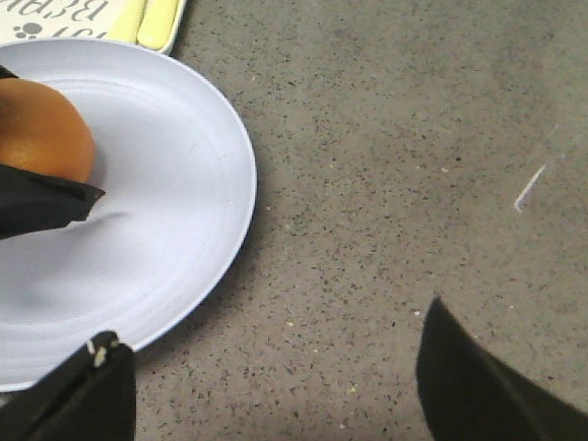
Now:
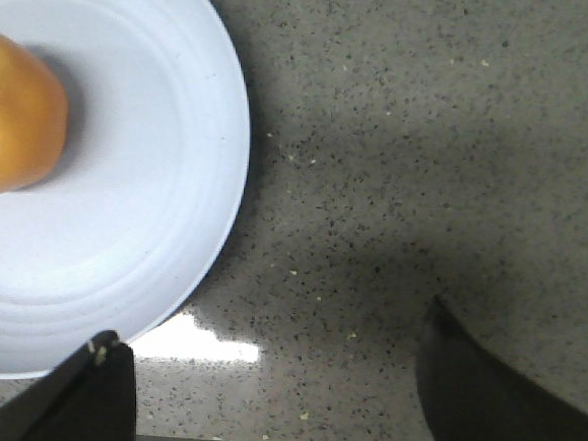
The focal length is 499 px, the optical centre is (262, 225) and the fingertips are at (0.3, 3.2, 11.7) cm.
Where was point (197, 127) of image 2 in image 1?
[206, 194]
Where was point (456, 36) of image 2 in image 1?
[418, 151]
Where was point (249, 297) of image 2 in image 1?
[244, 346]
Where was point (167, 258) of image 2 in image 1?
[165, 297]
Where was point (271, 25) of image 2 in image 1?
[271, 136]
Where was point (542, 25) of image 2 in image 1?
[485, 148]
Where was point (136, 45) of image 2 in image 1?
[160, 137]
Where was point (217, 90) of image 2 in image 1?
[226, 166]
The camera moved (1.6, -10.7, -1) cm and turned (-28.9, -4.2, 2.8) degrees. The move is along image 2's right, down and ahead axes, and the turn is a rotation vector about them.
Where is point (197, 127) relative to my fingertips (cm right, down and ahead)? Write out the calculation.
Same point in image 1: (206, 194)
Lens distortion: small
Without the rotation = (206, 194) rotated by (28.9, 4.2, -2.8) degrees = (228, -89)
Shift in y = -89 - 127 = -216 px
Pixels from centre = -89 - 225 = -314 px
Depth = (focal length · move down - pixels from centre · move ahead) / shift = (499 · (-10.7) - (-314) · (-1)) / (-216) = (-5339.3 - 314) / (-216) = -5653.3 / (-216) = 26.2 cm
Right of the camera = (x - centre x) · depth / focal length = (197 - 262) · 26.2 / 499 = -3.4 cm
Down from the camera = (y - centre y) · depth / focal length = (127 - 225) · 26.2 / 499 = -5.1 cm
Offset = (right, down, depth) - fingertips = (-3.4, -5.1, 26.2) - (0.3, 3.2, 11.7) = (-3.7, -8.3, 14.5) cm
Would closing now pinch that exact spot? no
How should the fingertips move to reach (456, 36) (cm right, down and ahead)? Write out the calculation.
Same point in image 1: (418, 151)
Lens distortion: small
Without the rotation = (418, 151) rotated by (28.9, 4.2, -2.8) degrees = (493, -176)
Shift in y = -176 - 36 = -212 px
Pixels from centre = -176 - 225 = -401 px
Depth = (focal length · move down - pixels from centre · move ahead) / shift = (499 · (-10.7) - (-401) · (-1)) / (-212) = (-5339.3 - 401) / (-212) = -5740.3 / (-212) = 27.1 cm
Right of the camera ≈ 10.4 cm
Down from the camera ≈ -10.2 cm
Offset = (right, down, depth) - fingertips = (10.4, -10.2, 27.1) - (0.3, 3.2, 11.7) = (10.1, -13.4, 15.4) cm
Would closing now pinch that exact spot? no
